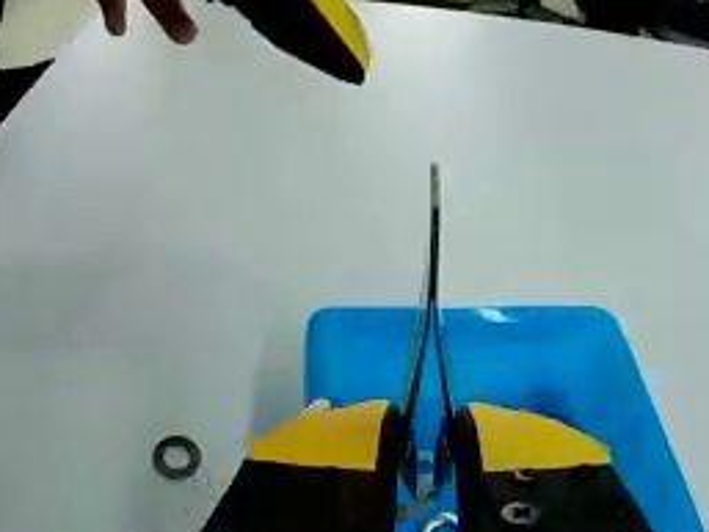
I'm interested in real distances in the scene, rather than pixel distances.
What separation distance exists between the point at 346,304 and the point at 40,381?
152 mm

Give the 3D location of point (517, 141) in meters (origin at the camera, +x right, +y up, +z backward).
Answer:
(0.120, 0.090, -0.410)

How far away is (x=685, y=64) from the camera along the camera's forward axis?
0.570 m

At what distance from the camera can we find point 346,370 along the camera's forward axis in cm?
22.9

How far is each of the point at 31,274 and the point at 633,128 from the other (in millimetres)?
456

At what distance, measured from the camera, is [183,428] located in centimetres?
22.9

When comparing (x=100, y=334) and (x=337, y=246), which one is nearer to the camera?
(x=100, y=334)

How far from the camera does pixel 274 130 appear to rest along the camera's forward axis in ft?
1.281

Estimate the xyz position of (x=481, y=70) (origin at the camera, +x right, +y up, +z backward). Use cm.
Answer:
(11.3, 17.5, -49.3)

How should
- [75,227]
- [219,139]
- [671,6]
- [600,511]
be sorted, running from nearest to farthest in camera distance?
1. [600,511]
2. [75,227]
3. [219,139]
4. [671,6]

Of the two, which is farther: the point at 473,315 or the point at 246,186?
the point at 246,186

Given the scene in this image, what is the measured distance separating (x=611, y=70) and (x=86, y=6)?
2524mm

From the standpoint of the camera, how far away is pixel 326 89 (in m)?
0.439

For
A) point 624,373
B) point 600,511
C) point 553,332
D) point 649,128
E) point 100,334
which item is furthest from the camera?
point 649,128

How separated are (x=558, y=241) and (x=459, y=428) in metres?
0.249

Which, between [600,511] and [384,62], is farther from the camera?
[384,62]

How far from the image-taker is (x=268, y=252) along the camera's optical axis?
12.15 inches

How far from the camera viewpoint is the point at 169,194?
0.333 meters

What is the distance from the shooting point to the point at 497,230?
0.336 metres

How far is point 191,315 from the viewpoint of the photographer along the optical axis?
10.72 inches

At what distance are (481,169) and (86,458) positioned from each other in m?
0.296

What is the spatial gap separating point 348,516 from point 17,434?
20.0cm

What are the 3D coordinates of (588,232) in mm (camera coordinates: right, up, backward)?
(144, 17, -340)
